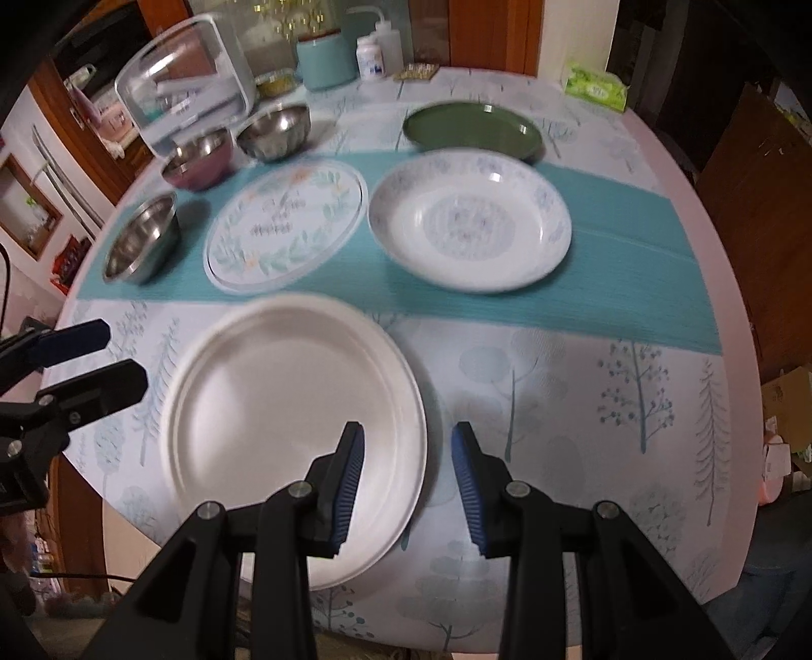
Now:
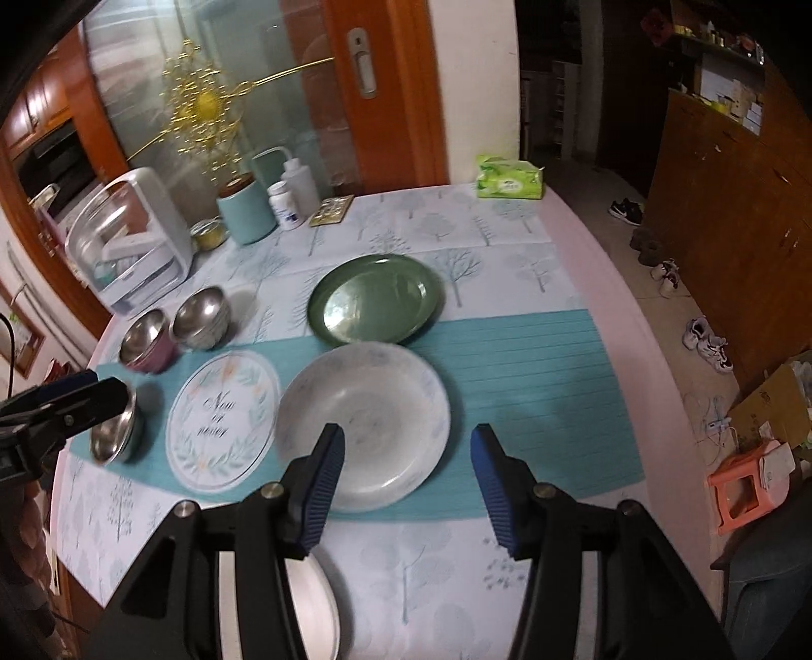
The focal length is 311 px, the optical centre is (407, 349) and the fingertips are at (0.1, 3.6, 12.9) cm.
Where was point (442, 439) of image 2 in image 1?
[562, 243]
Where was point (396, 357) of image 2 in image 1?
[509, 169]
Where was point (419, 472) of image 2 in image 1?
[535, 271]
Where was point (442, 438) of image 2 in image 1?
[563, 243]
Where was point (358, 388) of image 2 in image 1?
[464, 190]
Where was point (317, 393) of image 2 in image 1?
[417, 188]
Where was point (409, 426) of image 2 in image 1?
[523, 229]
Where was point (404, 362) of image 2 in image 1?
[517, 175]
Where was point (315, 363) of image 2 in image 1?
[417, 162]
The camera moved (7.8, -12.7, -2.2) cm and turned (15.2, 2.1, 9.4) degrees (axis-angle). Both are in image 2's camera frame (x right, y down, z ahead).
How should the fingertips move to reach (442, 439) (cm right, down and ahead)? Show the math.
Match in image 1: (562, 243)
Lens distortion: too large to triangulate
Depth by eye ≈ 26.6 cm
Right of the camera ≈ 3.1 cm
Down from the camera ≈ 7.9 cm
From the fingertips = (right, down, depth) - fingertips = (3.1, 7.9, 26.6) - (0.1, 3.6, 12.9) = (3.0, 4.3, 13.7) cm
Between the fingers? no
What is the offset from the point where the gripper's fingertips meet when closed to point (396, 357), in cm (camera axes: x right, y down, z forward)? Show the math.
Match in image 1: (509, 169)
Lens distortion: too large to triangulate
Depth by eye ≈ 32.7 cm
Right of the camera = (x - centre x) × depth / focal length = (396 - 407) × 32.7 / 311 = -1.2 cm
Down from the camera = (y - centre y) × depth / focal length = (357 - 349) × 32.7 / 311 = 0.8 cm
From the fingertips = (right, down, depth) - fingertips = (-1.2, 0.8, 32.7) - (0.1, 3.6, 12.9) = (-1.3, -2.8, 19.8) cm
Between the fingers? no
